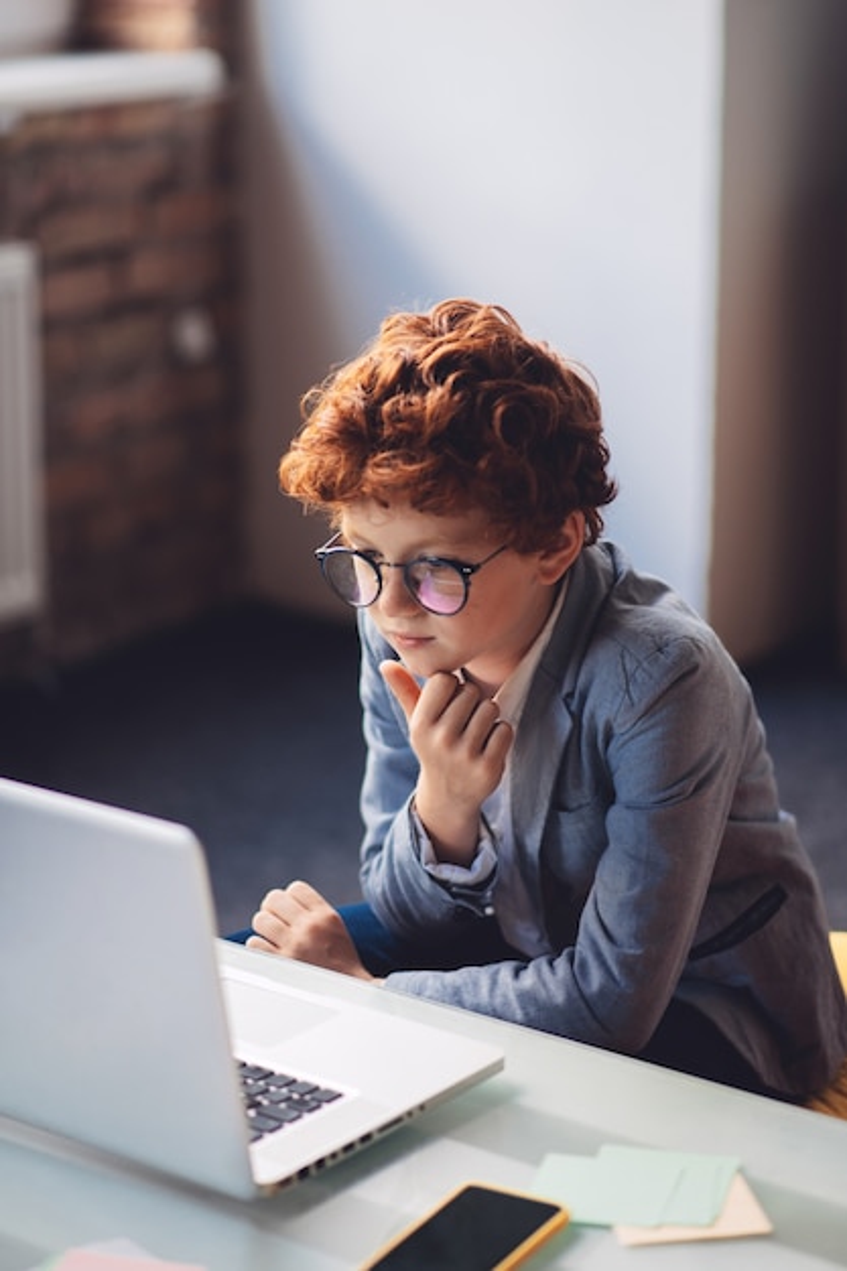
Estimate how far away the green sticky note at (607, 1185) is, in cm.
193.5
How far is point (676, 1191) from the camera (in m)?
1.95
